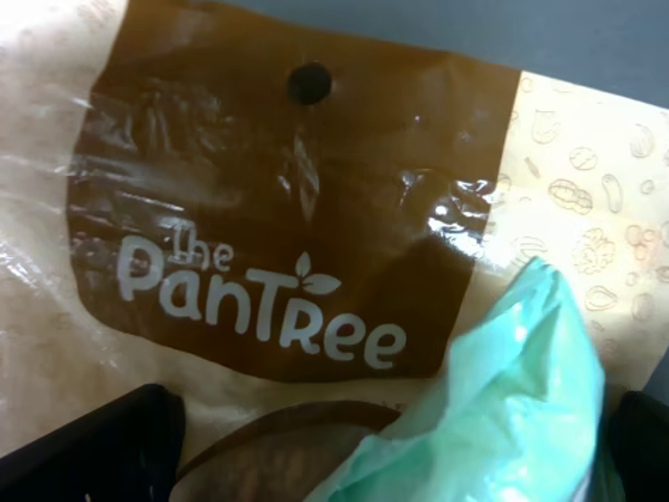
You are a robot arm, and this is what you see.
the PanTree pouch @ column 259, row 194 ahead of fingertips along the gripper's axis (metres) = 0.016
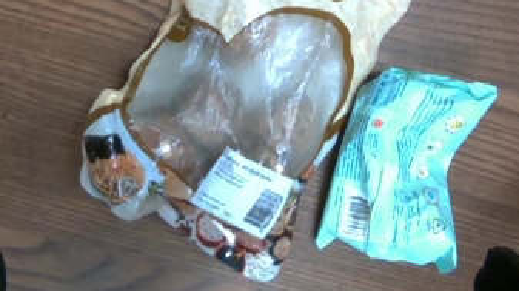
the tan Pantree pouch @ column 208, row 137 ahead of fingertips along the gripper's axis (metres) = 0.167
